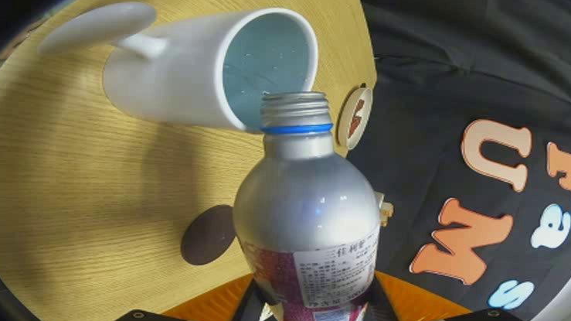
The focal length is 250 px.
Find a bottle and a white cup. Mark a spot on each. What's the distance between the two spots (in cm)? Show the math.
Bottle: pixel (307, 225), depth ≈ 9.2 cm
White cup: pixel (191, 70), depth ≈ 7.3 cm
Offset across the image ≈ 7.6 cm
Depth offset = 9.2 − 7.3 = 1.9 cm
Total distance = √(offset across the image² + depth offset²) = √(7.6² + 1.9²) = 7.8 cm
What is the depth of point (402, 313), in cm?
8.9
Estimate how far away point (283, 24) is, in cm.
9.6
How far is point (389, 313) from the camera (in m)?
0.095
